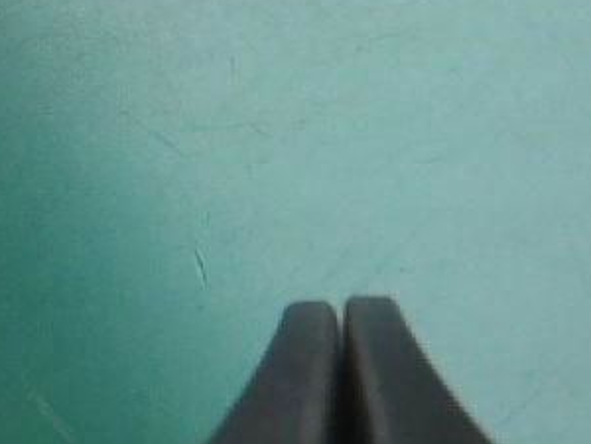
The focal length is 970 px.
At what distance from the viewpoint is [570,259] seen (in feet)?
0.901

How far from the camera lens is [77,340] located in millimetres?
277

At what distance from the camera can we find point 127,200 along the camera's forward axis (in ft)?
0.967

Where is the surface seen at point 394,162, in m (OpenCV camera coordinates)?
(0.030, -0.018, 0.291)

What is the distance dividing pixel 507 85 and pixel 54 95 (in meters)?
0.144

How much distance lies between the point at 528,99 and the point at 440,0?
0.153 ft

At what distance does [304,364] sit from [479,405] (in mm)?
171

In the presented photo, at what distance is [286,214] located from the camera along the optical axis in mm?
287

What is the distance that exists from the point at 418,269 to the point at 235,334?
5.4 centimetres

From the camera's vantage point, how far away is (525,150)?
289 mm

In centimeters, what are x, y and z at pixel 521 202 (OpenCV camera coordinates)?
(6.6, -0.6, 28.3)

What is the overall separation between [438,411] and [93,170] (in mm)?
225

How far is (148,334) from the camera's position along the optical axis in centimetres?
27.6

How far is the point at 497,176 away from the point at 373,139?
0.128 ft

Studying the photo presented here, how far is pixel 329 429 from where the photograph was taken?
0.094 meters

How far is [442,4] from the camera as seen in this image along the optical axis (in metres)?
0.314

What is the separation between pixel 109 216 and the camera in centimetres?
29.3

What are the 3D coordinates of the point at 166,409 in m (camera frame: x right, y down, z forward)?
(-0.034, 0.049, 0.267)
